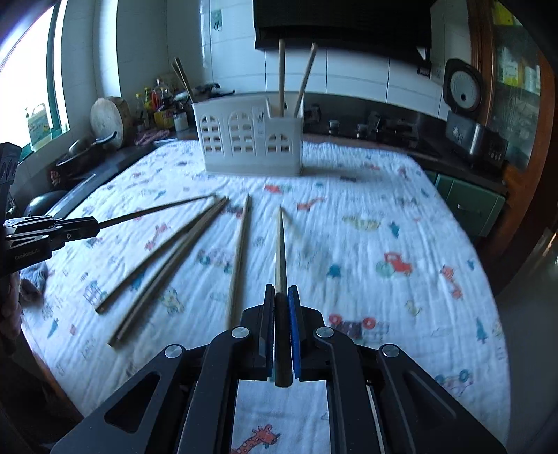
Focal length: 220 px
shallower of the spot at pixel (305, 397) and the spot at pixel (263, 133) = The spot at pixel (305, 397).
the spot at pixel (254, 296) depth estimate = 19cm.
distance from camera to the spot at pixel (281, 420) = 11cm.
